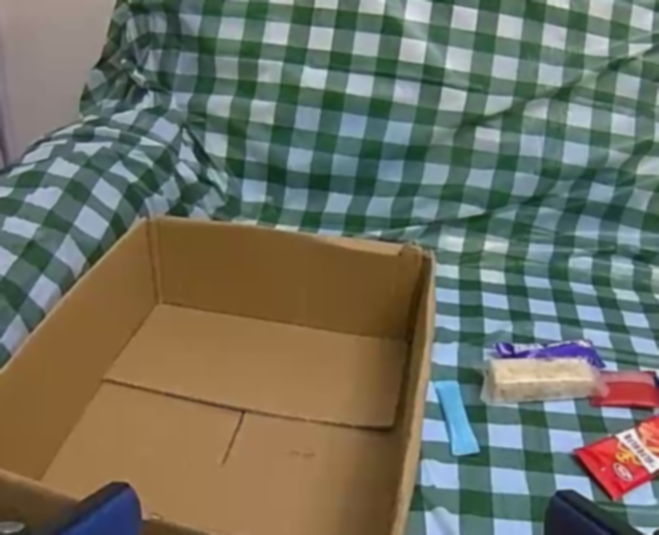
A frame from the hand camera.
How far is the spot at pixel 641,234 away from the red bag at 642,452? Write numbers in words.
Thirty-eight centimetres.
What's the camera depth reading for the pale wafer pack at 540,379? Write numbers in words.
Fifty-six centimetres.
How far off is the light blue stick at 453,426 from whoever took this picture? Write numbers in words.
Fifty-three centimetres.
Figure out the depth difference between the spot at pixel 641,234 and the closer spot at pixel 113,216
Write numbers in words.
Sixteen centimetres.
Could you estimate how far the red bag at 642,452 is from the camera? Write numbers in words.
Forty-nine centimetres.
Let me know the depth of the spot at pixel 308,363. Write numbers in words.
Fifty-six centimetres.
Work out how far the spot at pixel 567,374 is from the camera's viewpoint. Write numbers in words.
Fifty-seven centimetres.
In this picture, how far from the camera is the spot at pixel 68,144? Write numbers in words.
Sixty-seven centimetres.
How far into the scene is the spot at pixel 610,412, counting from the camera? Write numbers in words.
Fifty-five centimetres.
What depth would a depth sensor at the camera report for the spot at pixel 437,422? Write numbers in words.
Fifty-four centimetres.
